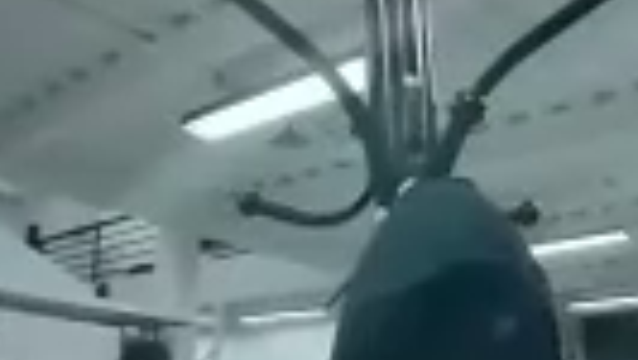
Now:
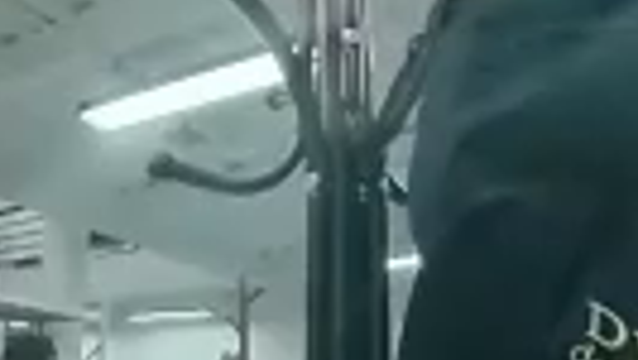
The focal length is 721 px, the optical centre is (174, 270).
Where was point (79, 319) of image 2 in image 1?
[191, 323]
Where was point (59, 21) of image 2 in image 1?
[159, 38]
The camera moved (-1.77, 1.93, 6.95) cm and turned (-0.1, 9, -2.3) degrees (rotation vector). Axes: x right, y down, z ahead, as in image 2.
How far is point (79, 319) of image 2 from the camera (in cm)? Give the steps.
In image 1: (191, 323)
Lens distortion: small
Corrected for the turn = (191, 323) rotated by (0.1, -9, 2.3) degrees = (75, 321)
Shift in x = 75 − 79 = -4 px, too small to triangulate
Depth ≈ 418.4 cm
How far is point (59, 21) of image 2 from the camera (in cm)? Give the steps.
In image 1: (159, 38)
Lens distortion: too large to triangulate
Depth ≈ 292.9 cm
